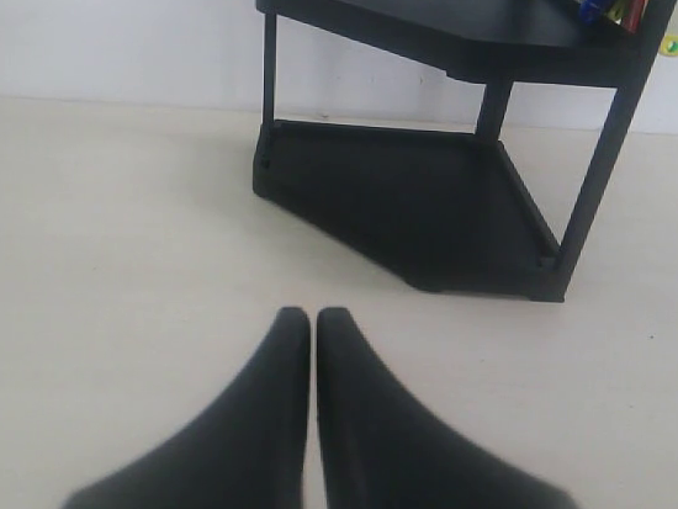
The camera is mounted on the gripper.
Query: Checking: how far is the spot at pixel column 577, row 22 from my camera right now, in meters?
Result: 0.395 meters
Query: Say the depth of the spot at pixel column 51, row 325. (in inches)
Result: 15.1 inches
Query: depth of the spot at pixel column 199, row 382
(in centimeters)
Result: 35.5 centimeters
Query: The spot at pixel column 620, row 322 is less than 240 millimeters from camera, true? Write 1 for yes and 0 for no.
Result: 0
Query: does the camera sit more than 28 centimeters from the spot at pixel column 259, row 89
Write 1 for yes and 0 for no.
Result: 1
